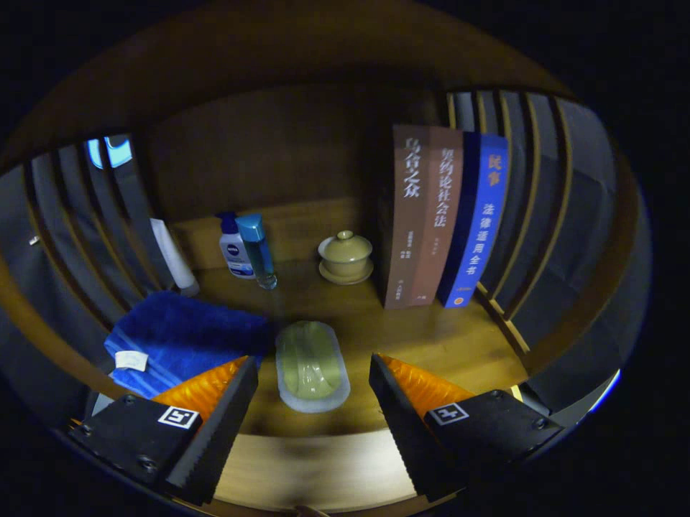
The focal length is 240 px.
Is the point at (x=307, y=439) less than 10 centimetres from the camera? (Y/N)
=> N
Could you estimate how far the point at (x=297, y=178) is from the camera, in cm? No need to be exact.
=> 35 centimetres
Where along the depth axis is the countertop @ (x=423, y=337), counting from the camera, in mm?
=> 275 millimetres
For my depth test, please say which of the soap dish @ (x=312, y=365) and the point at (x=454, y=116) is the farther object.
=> the point at (x=454, y=116)
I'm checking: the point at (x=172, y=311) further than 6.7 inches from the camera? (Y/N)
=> Y
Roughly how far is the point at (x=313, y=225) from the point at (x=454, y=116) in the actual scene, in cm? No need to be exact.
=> 33 centimetres
